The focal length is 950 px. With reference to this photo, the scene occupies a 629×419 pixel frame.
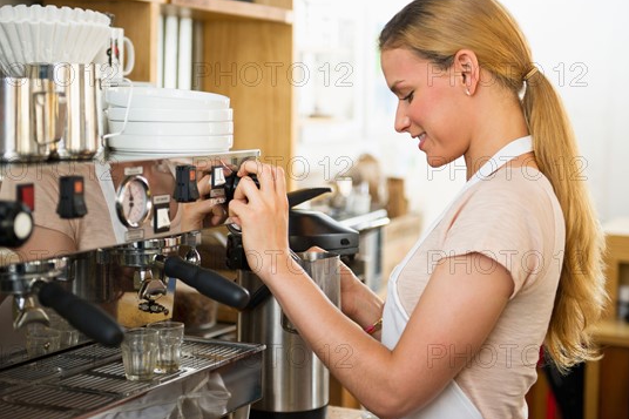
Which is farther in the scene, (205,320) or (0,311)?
(205,320)

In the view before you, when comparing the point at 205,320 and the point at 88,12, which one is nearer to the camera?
the point at 88,12

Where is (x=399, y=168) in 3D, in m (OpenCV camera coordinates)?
(0.47, -0.23, 5.24)

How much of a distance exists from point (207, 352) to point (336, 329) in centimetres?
25

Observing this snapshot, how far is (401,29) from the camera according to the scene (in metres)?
1.30

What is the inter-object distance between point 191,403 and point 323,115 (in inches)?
128

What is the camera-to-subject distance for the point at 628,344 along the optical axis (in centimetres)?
311

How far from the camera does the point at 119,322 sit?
4.50 ft

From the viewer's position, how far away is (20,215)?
97cm

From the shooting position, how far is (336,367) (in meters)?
1.23

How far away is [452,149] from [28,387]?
0.64 meters

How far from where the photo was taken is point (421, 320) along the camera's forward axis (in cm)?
118

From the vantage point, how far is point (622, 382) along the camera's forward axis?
3.19 m

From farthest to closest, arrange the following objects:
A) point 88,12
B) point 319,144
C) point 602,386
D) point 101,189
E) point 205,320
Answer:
point 319,144 → point 602,386 → point 205,320 → point 88,12 → point 101,189

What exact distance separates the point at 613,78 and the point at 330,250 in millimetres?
3532

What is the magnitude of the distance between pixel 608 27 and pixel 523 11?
419mm

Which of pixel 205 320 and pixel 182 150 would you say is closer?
pixel 182 150

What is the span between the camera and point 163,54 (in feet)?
6.81

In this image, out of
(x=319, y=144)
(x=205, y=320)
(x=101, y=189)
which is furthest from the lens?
(x=319, y=144)

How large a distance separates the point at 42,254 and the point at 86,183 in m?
0.09

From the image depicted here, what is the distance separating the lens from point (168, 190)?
1205mm

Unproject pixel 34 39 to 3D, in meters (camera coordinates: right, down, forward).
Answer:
(-0.36, -0.22, 1.23)

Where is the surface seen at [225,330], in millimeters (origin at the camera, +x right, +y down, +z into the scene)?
(-185, 252, 1986)
